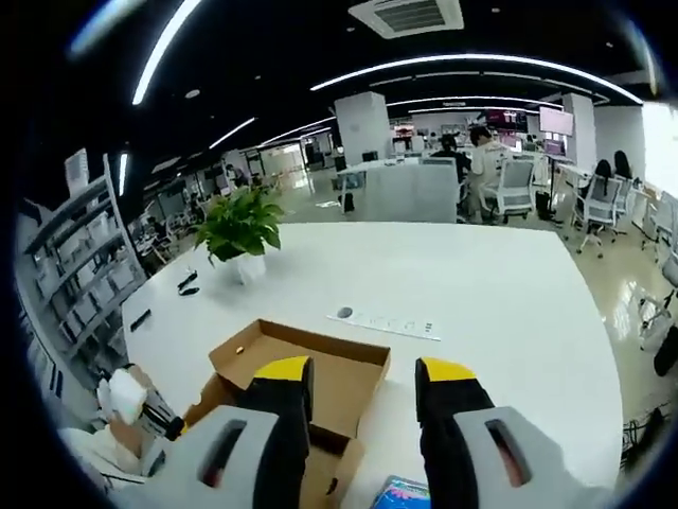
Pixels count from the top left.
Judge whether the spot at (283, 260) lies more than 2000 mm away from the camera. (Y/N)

N

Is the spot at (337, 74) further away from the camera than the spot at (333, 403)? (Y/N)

Y

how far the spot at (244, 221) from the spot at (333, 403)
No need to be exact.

approximately 612 mm

